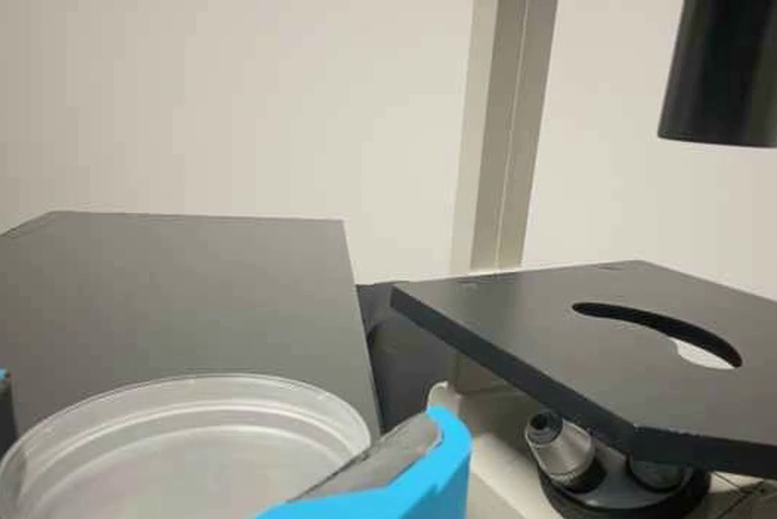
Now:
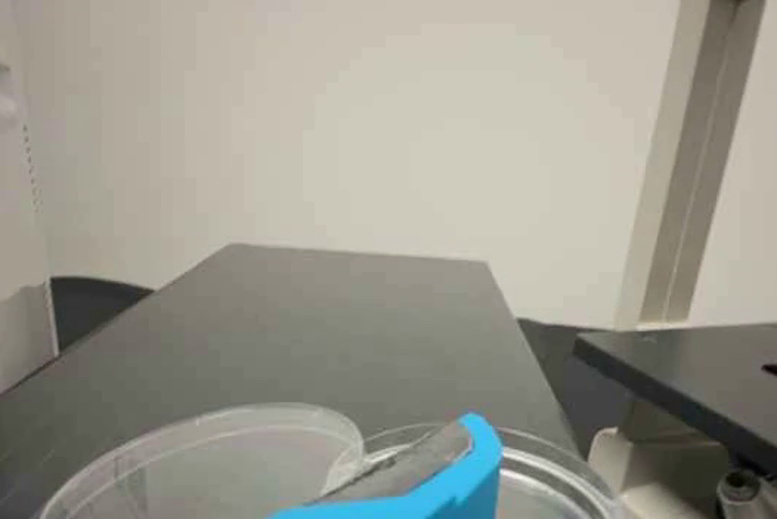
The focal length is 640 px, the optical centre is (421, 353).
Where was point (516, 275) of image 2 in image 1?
[394, 238]
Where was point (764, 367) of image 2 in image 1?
[573, 306]
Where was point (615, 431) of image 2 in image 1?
[445, 384]
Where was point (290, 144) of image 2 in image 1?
[136, 101]
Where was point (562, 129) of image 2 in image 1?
[428, 84]
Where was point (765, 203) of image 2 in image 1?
[627, 156]
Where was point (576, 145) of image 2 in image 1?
[444, 101]
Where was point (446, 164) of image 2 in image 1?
[312, 122]
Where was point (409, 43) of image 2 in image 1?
out of view
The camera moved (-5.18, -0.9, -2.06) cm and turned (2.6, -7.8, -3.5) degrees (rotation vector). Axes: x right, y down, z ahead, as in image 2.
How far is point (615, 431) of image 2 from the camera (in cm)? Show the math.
Match in image 1: (445, 384)
Lens distortion: small
With the camera's turn undone = (445, 384) rotated by (-2.6, 7.8, 3.5) degrees = (531, 418)
Shift in x = 531 - 615 = -84 px
Pixels from centre = 531 - 421 = 110 px
Depth = (focal length · move right - pixels from centre · move ahead) / shift = (640 · (-5.18) - 110 · (-2.06)) / (-84) = (-3315.2 - (-226.6)) / (-84) = -3088.6 / (-84) = 36.8 cm
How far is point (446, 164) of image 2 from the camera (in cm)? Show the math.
Match in image 1: (312, 122)
Lens distortion: small
With the camera's turn undone = (312, 122) rotated by (-2.6, 7.8, 3.5) degrees = (414, 154)
Shift in x = 414 - 446 = -32 px
Pixels from centre = 414 - 421 = -7 px
Depth = (focal length · move right - pixels from centre · move ahead) / shift = (640 · (-5.18) - (-7) · (-2.06)) / (-32) = (-3315.2 - 14.42) / (-32) = -3329.62 / (-32) = 104.1 cm
